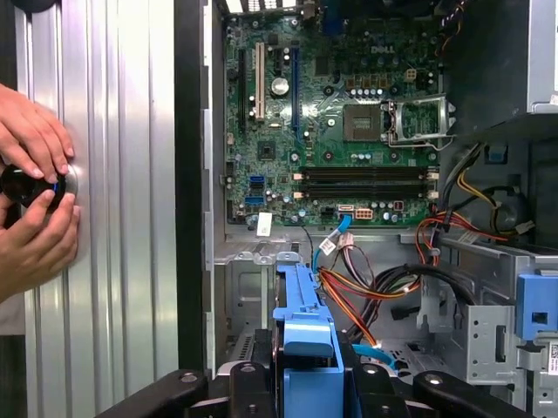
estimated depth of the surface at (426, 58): 38.6 cm
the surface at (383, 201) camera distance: 39.4 cm
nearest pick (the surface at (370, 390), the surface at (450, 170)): the surface at (370, 390)
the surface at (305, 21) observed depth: 39.2 cm
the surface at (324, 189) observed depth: 39.5 cm
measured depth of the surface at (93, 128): 43.2 cm
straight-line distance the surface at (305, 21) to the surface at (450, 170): 24.0 cm
